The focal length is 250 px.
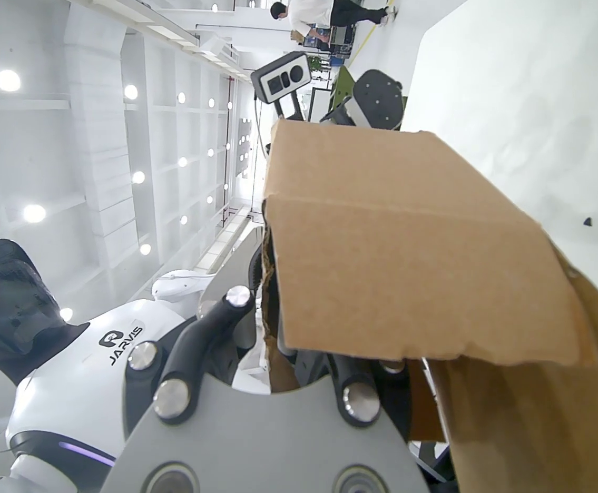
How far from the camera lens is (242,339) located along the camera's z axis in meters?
0.09

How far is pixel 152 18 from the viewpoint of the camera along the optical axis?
3.12 metres

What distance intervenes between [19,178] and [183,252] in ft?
10.69

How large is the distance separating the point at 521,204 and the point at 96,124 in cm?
497.4

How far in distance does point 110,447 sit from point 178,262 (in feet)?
19.22

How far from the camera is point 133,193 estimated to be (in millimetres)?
4411

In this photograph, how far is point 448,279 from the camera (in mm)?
60

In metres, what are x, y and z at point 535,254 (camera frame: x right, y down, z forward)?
(0.060, 0.002, 0.063)

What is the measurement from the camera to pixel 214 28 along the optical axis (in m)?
3.75

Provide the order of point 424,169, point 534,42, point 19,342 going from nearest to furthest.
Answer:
1. point 424,169
2. point 534,42
3. point 19,342

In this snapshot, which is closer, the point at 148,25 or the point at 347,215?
the point at 347,215

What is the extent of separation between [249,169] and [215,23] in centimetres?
331.1

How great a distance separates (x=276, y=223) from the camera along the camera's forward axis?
0.200ft

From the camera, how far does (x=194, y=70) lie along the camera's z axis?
4.73m

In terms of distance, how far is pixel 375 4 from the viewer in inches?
96.79

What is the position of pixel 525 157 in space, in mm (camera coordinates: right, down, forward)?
(249, -96, 263)

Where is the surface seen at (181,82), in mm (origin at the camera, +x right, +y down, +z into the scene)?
(-2376, -3311, 4522)

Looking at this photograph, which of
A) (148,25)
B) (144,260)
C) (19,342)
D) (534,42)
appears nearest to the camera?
(534,42)

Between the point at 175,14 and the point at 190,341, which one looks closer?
the point at 190,341

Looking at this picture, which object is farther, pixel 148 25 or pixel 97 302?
pixel 97 302

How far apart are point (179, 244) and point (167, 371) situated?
6142 millimetres

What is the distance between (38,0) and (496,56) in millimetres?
5104

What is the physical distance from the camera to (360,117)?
231mm
